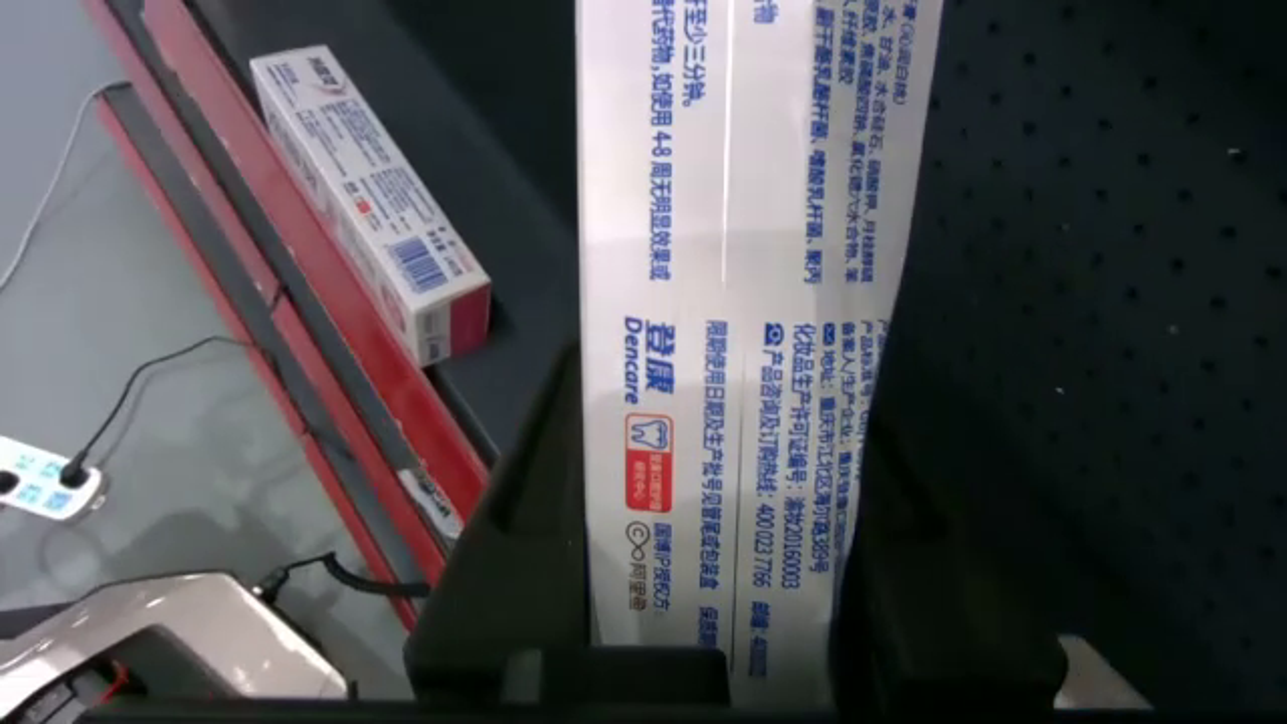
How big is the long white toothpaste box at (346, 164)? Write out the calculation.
Actual span ≈ 19.9 cm
Endpoints: (274, 55), (469, 348)
Span in pixels = √((469 - 274)² + (348 - 55)²) = 352 px
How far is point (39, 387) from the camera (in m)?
1.148
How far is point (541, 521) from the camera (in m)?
0.081
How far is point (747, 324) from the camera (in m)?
0.071
